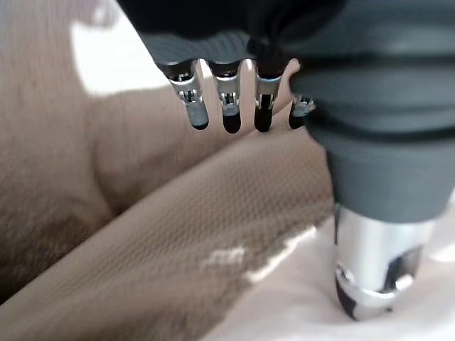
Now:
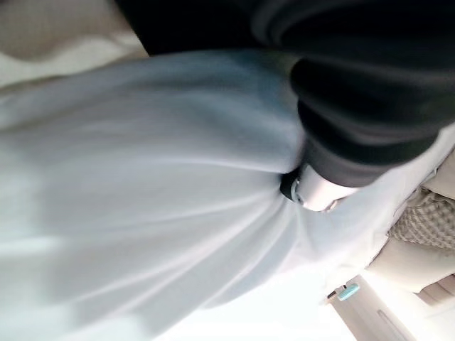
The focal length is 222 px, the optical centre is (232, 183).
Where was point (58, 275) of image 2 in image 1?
out of view
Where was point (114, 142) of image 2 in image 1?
out of view
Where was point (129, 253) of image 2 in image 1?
out of view
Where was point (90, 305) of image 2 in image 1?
out of view
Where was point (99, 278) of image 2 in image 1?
out of view
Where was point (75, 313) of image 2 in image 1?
out of view
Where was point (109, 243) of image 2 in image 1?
out of view
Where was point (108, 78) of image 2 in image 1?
out of view
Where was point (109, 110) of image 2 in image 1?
out of view
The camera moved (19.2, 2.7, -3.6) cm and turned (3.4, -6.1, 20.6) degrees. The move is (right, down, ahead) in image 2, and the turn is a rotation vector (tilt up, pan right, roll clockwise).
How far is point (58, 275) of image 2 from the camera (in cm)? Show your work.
Match in image 1: out of view, so can't triangulate
Depth by eye ≈ 12.4 cm
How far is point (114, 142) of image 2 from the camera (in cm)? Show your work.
Match in image 1: out of view, so can't triangulate
Depth by eye ≈ 11.9 cm
